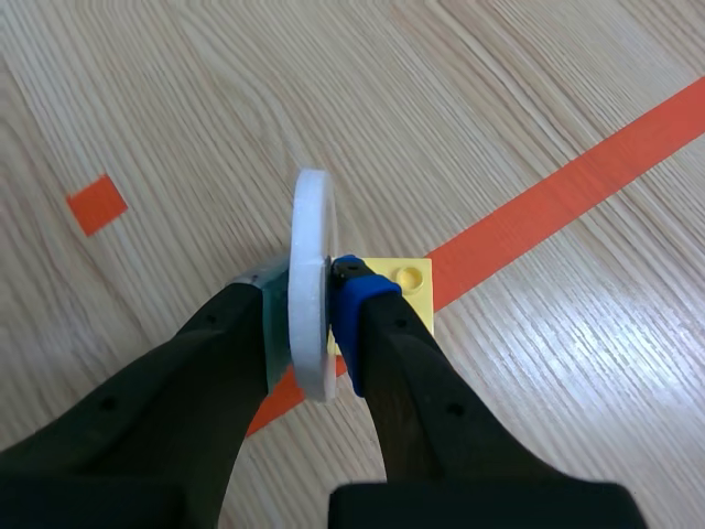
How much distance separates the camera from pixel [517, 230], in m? 0.177 m, roughly.
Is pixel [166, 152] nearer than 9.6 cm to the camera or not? No.
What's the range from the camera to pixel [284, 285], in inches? Close to 4.5 in.
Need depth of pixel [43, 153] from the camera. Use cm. 19.1 cm, roughly.
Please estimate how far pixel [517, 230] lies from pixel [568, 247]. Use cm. Best guess: 2.2 cm.
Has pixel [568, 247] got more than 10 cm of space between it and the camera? Yes.
